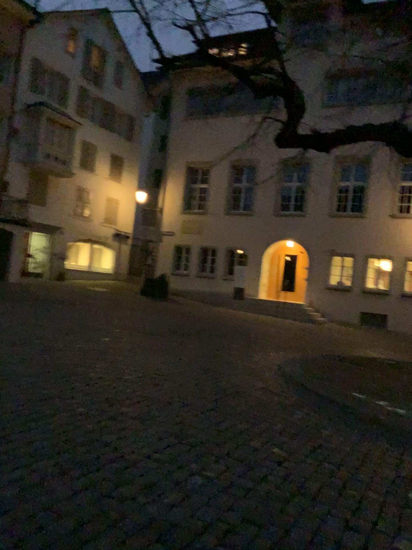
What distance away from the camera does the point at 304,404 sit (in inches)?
194

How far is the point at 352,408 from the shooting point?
4.90 metres

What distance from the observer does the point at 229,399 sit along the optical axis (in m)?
4.78

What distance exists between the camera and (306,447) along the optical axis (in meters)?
3.64

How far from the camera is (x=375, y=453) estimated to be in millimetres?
3621

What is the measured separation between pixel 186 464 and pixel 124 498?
62 centimetres

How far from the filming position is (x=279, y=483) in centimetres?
292

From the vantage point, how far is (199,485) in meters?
2.77

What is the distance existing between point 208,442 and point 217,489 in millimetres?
757

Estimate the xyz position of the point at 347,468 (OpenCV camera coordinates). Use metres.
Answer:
(1.02, 1.42, 3.27)

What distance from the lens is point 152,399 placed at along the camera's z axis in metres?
4.45

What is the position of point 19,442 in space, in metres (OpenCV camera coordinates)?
(-1.27, 1.18, 3.12)

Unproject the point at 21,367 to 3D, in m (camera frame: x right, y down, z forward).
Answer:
(-2.00, 1.07, 4.97)

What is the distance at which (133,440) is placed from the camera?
11.0 feet
